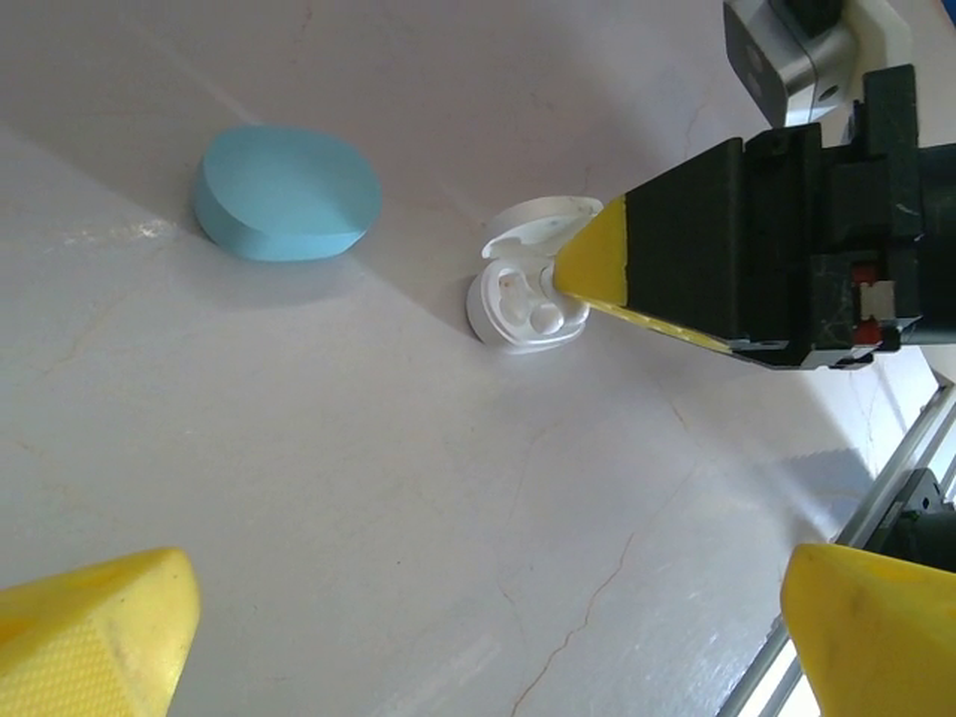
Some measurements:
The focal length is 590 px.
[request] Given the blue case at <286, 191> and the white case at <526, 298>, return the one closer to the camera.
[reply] blue case
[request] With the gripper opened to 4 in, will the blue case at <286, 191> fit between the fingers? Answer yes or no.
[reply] Yes.
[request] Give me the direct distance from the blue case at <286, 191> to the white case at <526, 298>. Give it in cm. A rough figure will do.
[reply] 10
